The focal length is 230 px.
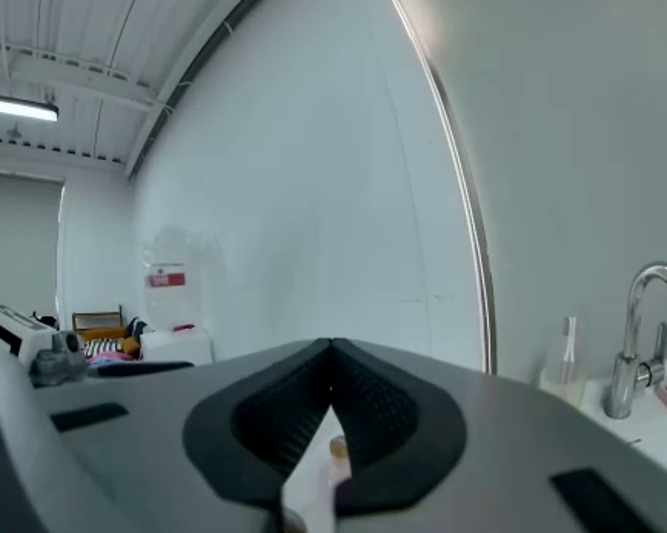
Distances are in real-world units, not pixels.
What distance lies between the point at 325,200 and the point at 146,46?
219.1 centimetres

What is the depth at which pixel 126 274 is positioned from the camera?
9.310ft

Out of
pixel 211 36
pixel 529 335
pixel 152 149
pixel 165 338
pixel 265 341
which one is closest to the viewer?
pixel 529 335

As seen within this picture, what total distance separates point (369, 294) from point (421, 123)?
409mm

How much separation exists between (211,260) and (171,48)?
6.109 ft

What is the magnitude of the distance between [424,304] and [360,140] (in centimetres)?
42.0

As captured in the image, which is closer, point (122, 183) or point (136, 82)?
point (136, 82)

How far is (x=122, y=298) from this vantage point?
9.147ft

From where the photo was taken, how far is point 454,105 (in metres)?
0.519

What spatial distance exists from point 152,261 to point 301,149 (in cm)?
85.2

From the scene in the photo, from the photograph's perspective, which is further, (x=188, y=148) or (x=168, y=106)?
(x=168, y=106)

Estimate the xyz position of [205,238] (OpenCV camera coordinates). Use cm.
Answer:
(-64.5, -12.3, 107.7)

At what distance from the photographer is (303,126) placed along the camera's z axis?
64.4cm

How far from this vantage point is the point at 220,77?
1.051 m

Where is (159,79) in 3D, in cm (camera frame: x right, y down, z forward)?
(-166.2, -167.7, 141.7)

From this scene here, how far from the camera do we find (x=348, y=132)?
1.803 ft

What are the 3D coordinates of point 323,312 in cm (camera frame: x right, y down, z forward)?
(-2.7, 12.5, 63.3)

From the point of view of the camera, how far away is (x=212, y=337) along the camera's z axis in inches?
41.86

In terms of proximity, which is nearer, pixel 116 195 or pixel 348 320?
pixel 348 320

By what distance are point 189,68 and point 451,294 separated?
236.7 cm

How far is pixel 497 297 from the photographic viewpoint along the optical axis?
499mm

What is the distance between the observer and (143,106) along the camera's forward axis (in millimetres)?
1505

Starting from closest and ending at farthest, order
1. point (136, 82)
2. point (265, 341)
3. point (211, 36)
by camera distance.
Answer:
point (265, 341), point (211, 36), point (136, 82)
